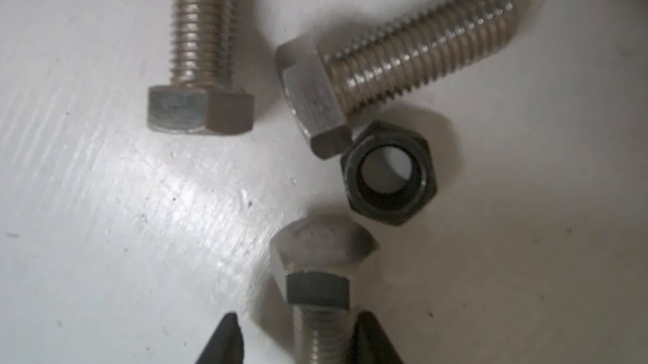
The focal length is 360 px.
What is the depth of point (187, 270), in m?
0.104
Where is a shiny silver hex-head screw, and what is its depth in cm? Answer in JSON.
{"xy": [192, 106], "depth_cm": 7.7}
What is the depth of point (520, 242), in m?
0.089
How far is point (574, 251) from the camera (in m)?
0.087
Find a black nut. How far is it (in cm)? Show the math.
Location: (390, 208)
Edges: (355, 210), (422, 137)
Size in pixels = sqrt((422 - 355)**2 + (210 - 137)**2) = 99 px
Real size ~ 2.2 cm
Depth = focal length * real size / size in pixels = 360 * 2.2 / 99 = 8.0 cm
